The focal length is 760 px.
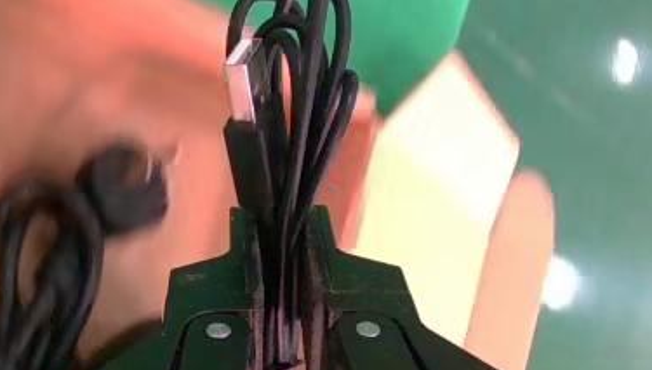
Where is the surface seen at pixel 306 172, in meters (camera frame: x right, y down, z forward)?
(-0.004, -0.002, 0.148)

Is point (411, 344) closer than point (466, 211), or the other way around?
point (411, 344)

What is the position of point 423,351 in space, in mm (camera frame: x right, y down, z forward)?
(14, 24, 111)

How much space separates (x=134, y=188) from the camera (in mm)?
283

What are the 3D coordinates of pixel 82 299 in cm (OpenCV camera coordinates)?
(-8.7, 4.1, 26.0)

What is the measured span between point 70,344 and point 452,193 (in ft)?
0.613

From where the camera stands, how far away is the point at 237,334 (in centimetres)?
11.2

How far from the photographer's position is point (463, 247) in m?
0.375

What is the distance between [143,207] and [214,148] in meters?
0.047

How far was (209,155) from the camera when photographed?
31.7 cm

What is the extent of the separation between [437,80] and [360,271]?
212mm

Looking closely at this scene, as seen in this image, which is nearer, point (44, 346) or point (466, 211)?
point (44, 346)

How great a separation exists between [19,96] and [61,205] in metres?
0.041

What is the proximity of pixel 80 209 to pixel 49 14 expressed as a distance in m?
0.071

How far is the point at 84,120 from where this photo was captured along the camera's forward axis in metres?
0.276

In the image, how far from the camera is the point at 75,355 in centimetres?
26.7

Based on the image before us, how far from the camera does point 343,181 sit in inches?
11.93

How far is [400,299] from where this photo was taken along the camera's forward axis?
0.123 m

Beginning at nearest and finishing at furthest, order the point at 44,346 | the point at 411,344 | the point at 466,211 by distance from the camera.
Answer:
the point at 411,344, the point at 44,346, the point at 466,211

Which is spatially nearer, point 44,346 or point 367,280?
point 367,280

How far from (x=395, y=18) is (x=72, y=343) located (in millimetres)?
235

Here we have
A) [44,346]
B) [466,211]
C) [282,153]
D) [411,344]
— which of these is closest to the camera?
[411,344]

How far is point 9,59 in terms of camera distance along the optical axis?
256mm
